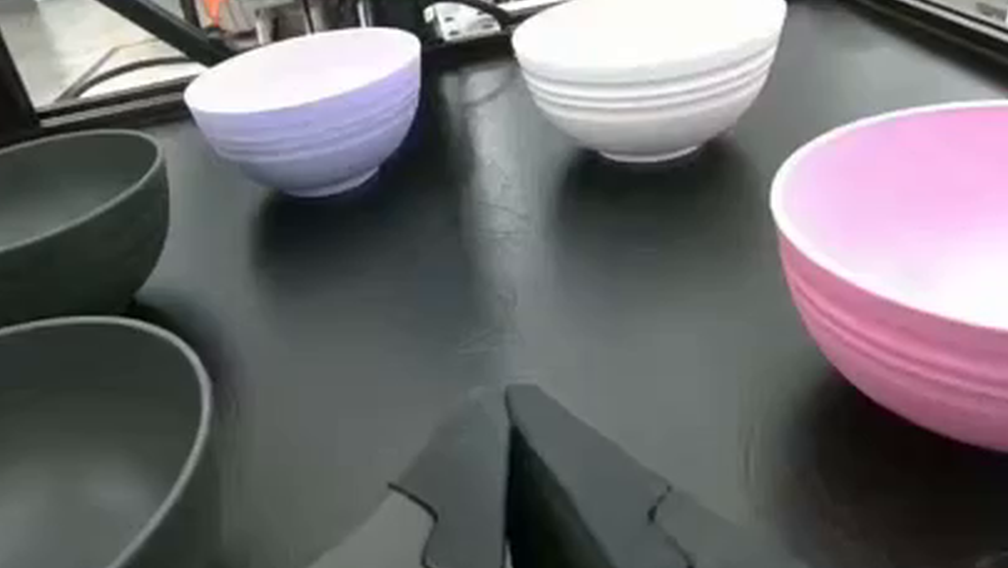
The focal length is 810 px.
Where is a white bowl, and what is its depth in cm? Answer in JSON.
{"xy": [663, 31], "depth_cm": 50.2}
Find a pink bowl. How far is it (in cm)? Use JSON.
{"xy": [996, 225], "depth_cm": 29.9}
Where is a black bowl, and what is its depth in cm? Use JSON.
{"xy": [60, 193], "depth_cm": 46.4}
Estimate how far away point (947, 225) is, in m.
0.305
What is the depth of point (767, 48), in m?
0.416
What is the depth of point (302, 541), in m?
0.275
